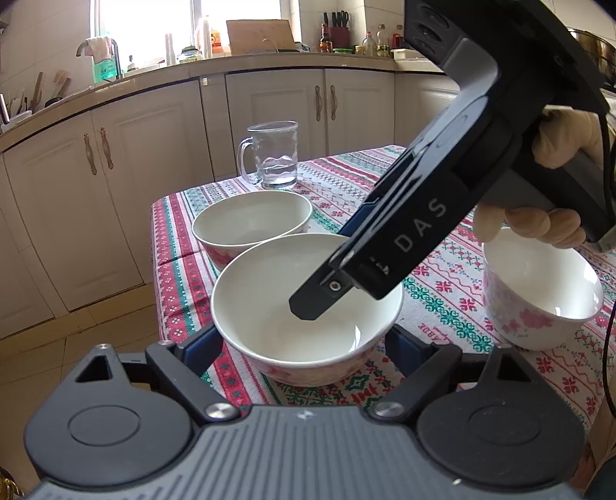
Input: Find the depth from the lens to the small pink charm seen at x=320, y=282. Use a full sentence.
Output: I don't see any small pink charm in this image.
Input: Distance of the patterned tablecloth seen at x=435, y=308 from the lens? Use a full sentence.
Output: The depth of the patterned tablecloth seen at x=435, y=308 is 20.9 cm.
